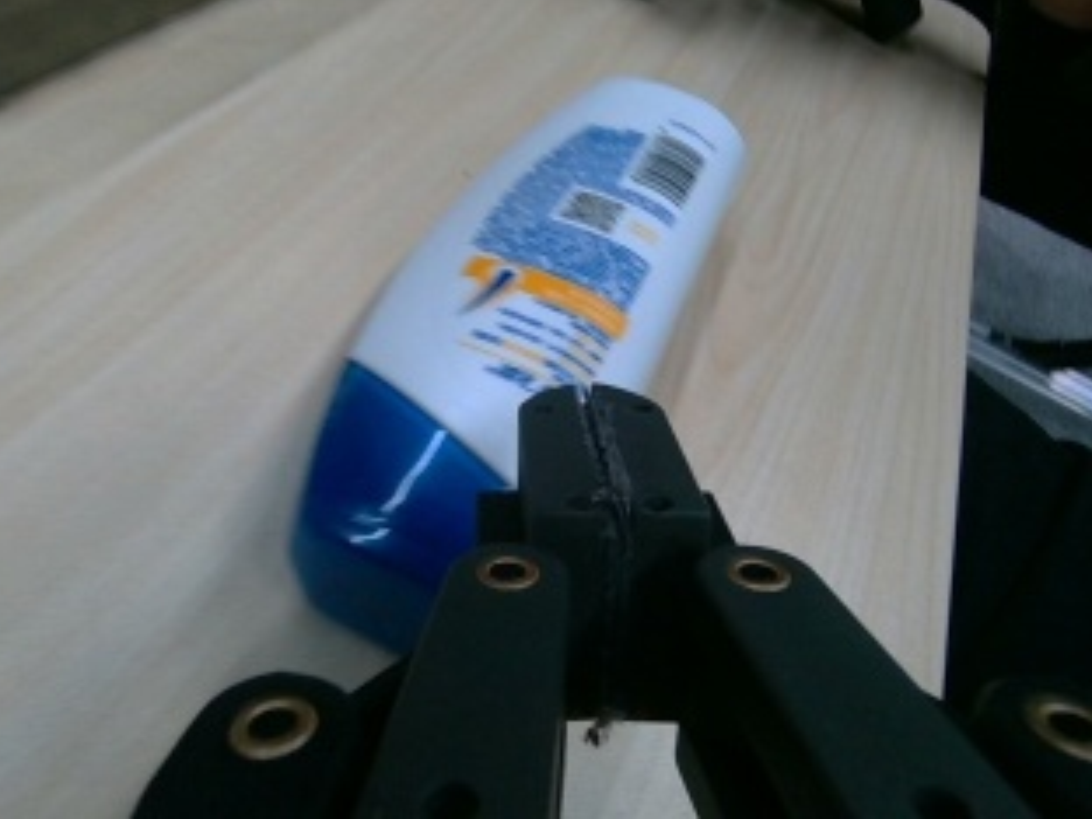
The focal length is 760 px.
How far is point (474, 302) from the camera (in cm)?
15.1
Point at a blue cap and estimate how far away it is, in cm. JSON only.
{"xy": [386, 523], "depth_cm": 11.9}
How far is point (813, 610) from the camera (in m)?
0.066
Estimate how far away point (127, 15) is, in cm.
21.4
